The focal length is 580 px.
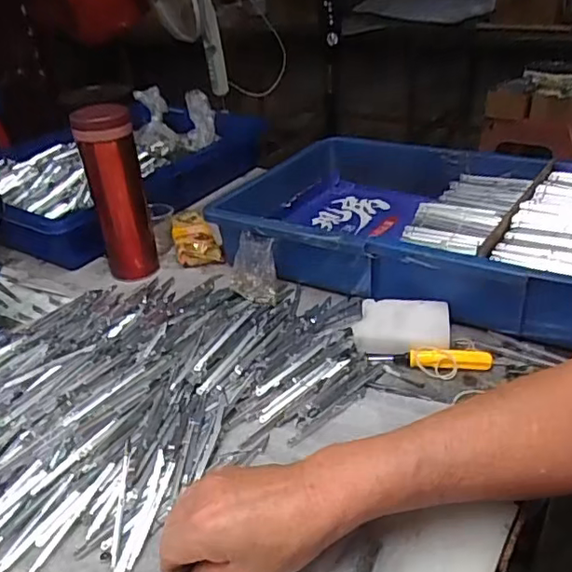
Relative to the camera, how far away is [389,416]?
45.6cm

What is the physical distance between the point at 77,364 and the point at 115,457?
0.10 meters

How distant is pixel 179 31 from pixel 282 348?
1651mm

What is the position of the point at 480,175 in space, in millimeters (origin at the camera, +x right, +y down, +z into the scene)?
(232, -127, 709)

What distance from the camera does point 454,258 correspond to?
1.659 ft

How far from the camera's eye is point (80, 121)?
22.96 inches

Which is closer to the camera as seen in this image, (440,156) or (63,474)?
(63,474)

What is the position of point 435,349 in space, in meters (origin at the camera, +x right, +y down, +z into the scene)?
(0.129, 0.057, 0.497)

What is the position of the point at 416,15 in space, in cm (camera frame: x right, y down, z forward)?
(38.5, -77.7, 178.6)

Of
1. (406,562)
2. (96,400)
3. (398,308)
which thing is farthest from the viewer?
(398,308)

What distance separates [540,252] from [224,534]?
376 mm

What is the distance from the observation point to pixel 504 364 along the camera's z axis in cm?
49.4

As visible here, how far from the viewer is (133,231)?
0.67 meters

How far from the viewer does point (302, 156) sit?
30.42 inches

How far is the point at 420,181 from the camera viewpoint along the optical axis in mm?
791

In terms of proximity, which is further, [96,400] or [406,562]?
[96,400]

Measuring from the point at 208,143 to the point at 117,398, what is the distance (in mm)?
506

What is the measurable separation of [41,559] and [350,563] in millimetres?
198

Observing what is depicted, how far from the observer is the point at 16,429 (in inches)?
16.86

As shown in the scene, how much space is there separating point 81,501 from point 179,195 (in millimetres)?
519

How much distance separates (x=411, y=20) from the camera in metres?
1.78

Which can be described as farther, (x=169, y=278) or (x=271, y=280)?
(x=169, y=278)

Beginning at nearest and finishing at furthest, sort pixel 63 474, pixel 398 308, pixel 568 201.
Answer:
pixel 63 474, pixel 398 308, pixel 568 201
